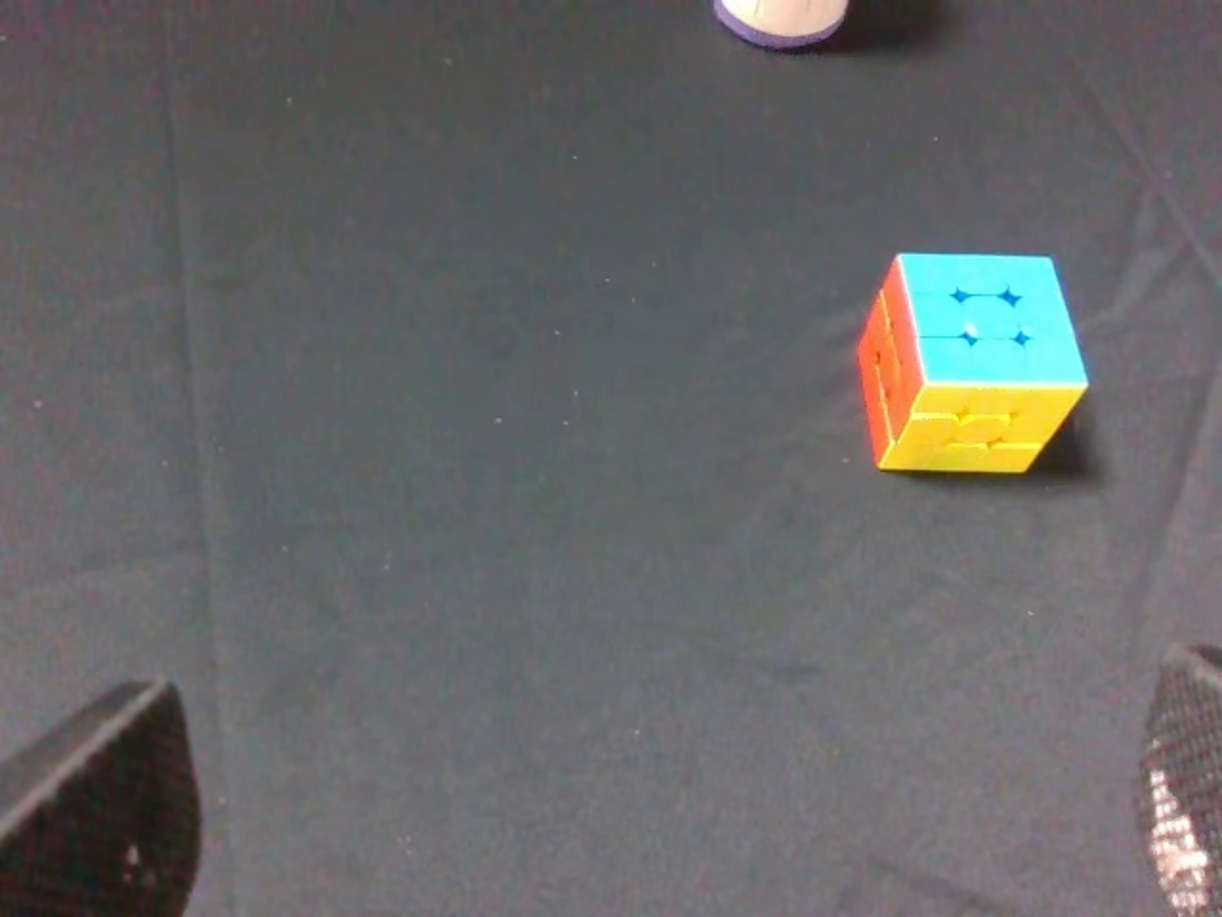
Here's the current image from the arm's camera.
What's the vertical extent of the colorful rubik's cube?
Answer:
55 mm
